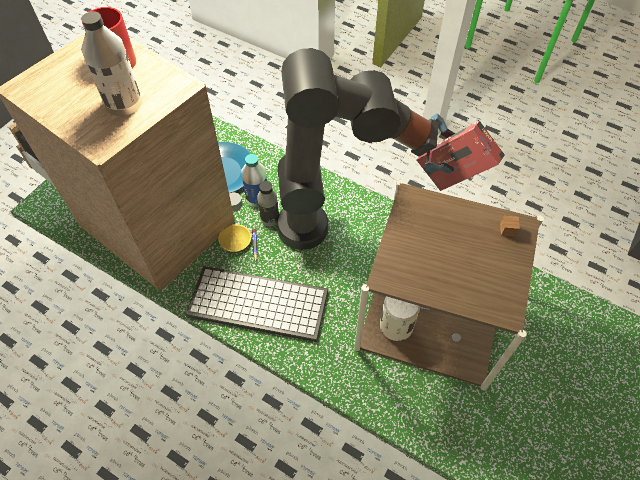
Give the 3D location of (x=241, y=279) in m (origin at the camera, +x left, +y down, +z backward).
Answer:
(0.181, 0.091, -1.334)

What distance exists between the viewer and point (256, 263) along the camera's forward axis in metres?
1.377

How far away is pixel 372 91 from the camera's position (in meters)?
1.106

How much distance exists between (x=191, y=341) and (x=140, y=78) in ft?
3.726

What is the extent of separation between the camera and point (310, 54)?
3.384 ft

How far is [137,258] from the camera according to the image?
125.4 centimetres

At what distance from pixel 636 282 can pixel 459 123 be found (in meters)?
0.972

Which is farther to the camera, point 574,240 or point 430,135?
point 574,240

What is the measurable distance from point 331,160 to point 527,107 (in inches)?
37.26

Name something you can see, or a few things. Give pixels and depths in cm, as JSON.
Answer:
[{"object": "bottle", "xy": [268, 204], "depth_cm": 135.9}, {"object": "keyboard", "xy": [258, 303], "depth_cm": 130.0}]

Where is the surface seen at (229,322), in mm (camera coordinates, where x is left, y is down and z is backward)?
(200, 183, -1278)

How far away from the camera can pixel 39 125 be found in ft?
3.382

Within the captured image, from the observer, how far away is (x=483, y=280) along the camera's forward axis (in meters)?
1.034

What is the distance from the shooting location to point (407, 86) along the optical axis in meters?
2.694

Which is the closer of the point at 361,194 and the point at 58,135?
the point at 58,135

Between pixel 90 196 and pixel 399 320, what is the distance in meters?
0.666

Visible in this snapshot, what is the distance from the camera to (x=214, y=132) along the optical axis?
3.840 ft

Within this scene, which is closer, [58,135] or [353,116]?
[58,135]
